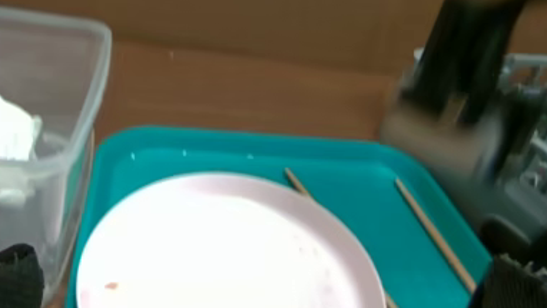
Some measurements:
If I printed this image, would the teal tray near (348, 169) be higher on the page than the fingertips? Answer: yes
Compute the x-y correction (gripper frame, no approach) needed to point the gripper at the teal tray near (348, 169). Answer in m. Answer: 0.078 to the right; 0.177 down
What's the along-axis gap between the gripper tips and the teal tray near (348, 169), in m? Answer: 0.301
